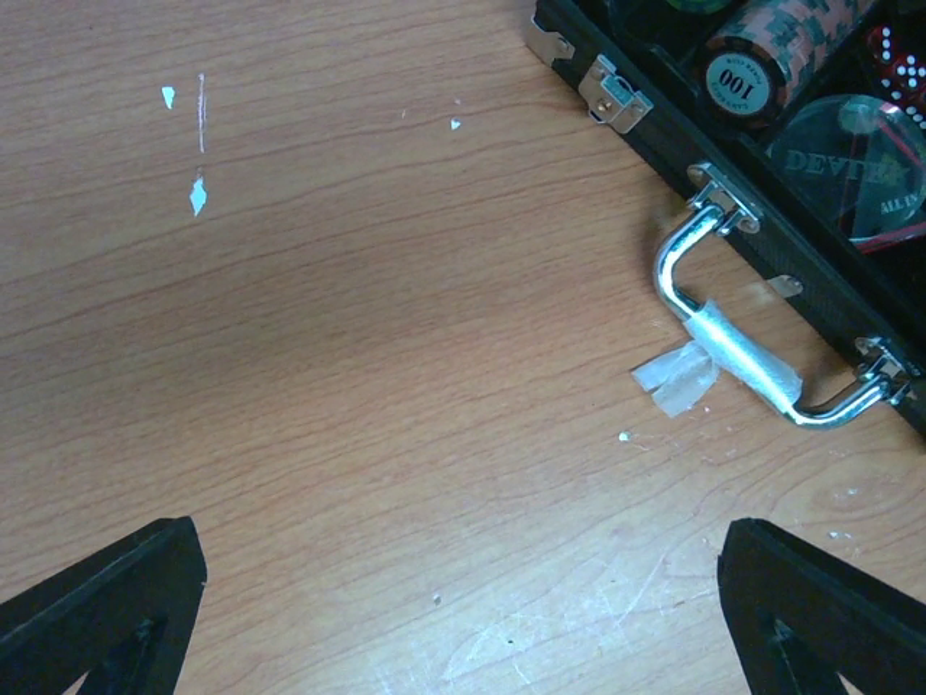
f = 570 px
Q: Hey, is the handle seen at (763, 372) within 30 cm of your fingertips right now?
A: Yes
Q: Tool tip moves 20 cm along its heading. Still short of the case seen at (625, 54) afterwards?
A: No
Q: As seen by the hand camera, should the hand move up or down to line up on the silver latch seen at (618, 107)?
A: up
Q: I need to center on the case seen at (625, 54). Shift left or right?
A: right
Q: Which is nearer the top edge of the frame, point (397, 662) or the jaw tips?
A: The jaw tips
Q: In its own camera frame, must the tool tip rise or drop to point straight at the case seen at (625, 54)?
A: up
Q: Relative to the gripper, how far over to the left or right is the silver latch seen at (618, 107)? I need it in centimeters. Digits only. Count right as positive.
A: 5.8
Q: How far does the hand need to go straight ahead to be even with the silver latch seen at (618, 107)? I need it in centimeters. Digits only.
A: 15.7
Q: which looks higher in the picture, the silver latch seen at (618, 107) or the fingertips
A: The silver latch seen at (618, 107)
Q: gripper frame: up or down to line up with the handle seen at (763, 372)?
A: down
